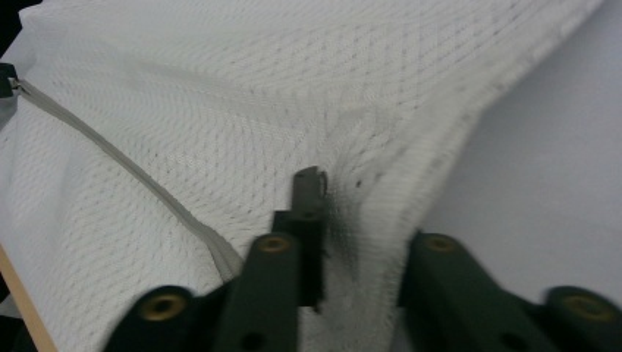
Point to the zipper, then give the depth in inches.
<125, 165>, 7.7 inches
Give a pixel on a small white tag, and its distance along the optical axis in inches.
The camera can't see the small white tag from here.
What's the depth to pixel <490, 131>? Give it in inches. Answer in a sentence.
Seen from the camera, pixel <490, 131> lies at a depth of 3.8 inches.
